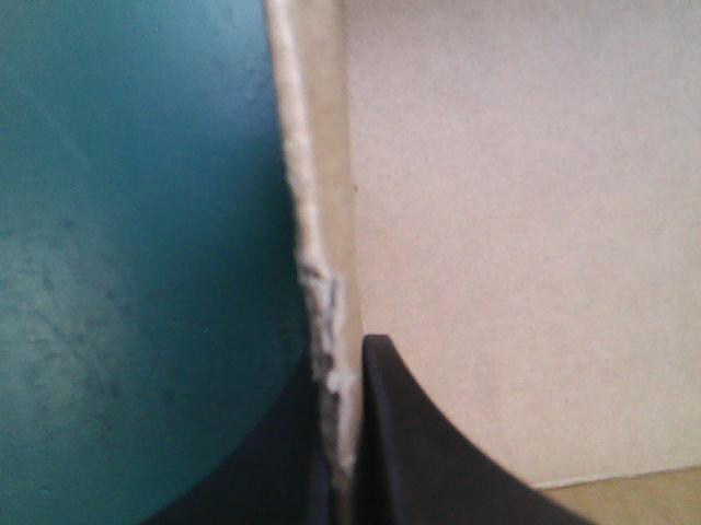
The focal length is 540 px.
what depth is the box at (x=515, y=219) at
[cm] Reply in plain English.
The box at (x=515, y=219) lies at roughly 18.7cm from the camera.
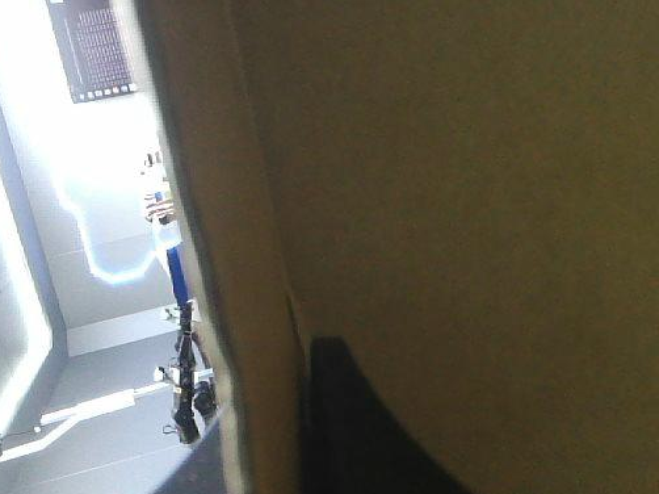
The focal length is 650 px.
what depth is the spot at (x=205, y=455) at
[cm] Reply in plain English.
The spot at (x=205, y=455) lies at roughly 8.0cm from the camera.
